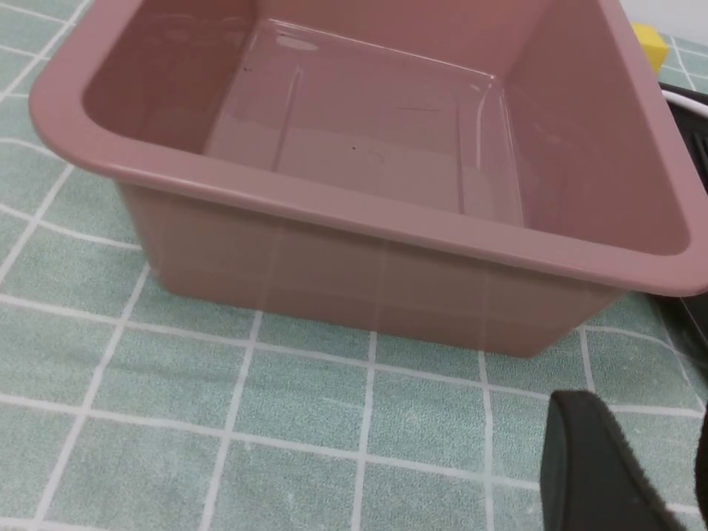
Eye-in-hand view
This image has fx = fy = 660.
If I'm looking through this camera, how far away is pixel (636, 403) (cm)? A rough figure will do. 28
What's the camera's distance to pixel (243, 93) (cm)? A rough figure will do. 37
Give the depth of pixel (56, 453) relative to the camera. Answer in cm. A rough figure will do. 22
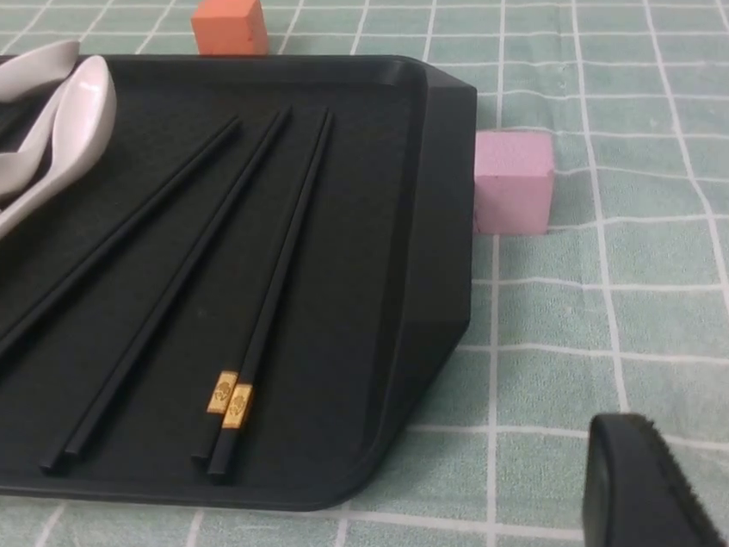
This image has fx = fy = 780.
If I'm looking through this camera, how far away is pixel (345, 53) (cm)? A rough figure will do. 54
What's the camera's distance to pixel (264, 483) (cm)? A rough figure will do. 28
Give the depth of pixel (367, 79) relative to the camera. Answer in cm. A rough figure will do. 48
